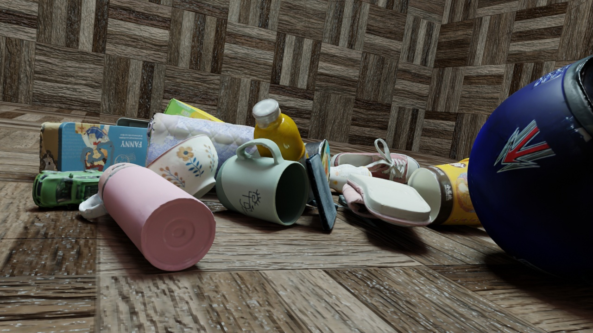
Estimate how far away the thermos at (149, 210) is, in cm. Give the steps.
Edge pixels: (109, 166), (201, 258)
Real span across the line of sight ≈ 13.1 cm
Apparent span = √((201 − 109)² + (258 − 166)²) = 130 px
Focal length ≈ 430 px
Depth = focal length × real span ÷ apparent span = 430 × 13.1 ÷ 130 = 43.3 cm
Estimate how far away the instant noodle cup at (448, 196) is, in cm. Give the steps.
Edge pixels: (465, 158), (478, 226)
Real span across the line of sight ≈ 11.4 cm
Apparent span = √((478 − 465)² + (226 − 158)²) = 69 px
Depth = focal length × real span ÷ apparent span = 430 × 11.4 ÷ 69 = 71.0 cm
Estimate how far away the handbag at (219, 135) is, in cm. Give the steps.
Edge pixels: (148, 131), (253, 138)
Real span across the line of sight ≈ 17.2 cm
Apparent span = √((253 − 148)² + (138 − 131)²) = 105 px
Depth = focal length × real span ÷ apparent span = 430 × 17.2 ÷ 105 = 70.4 cm
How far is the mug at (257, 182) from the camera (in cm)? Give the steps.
Edge pixels: (215, 182), (309, 182)
Real span across the line of sight ≈ 12.5 cm
Apparent span = 309 − 215 = 94 px
Depth = focal length × real span ÷ apparent span = 430 × 12.5 ÷ 94 = 57.2 cm
